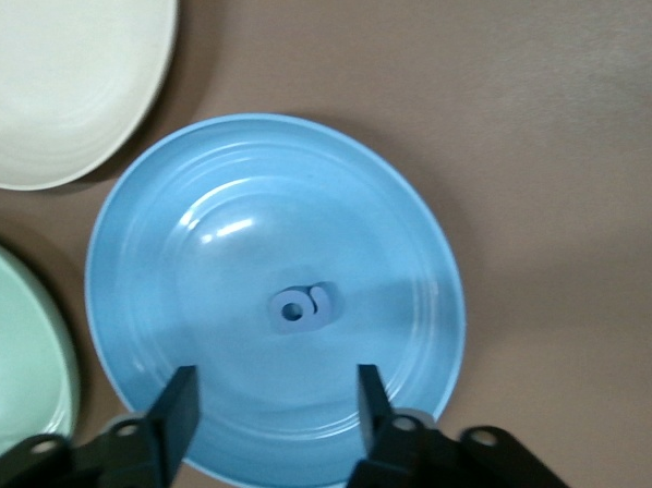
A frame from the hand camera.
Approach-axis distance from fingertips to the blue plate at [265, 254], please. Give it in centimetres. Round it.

About 7 centimetres, forward only.

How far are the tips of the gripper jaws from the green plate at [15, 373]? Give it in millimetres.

I estimate 230 millimetres.

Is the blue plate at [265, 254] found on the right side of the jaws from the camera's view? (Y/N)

N

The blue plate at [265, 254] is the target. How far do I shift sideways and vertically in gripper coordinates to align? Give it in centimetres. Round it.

The in-plane displacement from the gripper axis to the blue plate at [265, 254] amounts to 1 centimetre to the left and 4 centimetres up.

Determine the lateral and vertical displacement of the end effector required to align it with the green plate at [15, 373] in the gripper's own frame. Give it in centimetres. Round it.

It's 19 centimetres to the left and 5 centimetres down.

